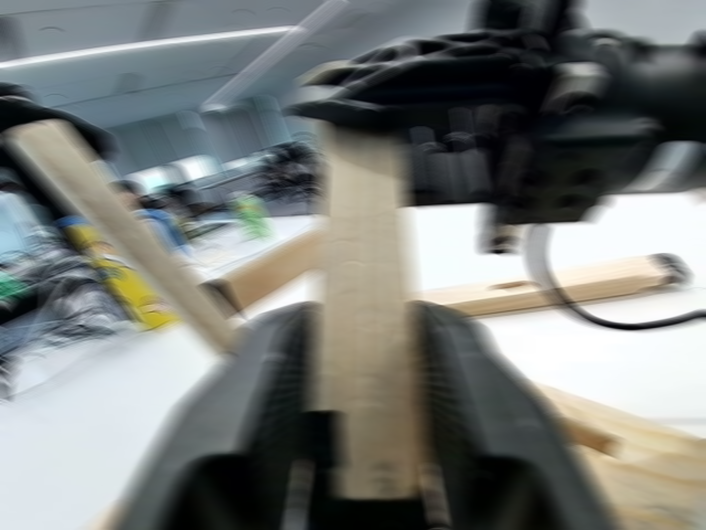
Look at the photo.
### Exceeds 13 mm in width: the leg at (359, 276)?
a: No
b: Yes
b

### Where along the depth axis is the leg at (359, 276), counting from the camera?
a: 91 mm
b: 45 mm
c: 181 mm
a

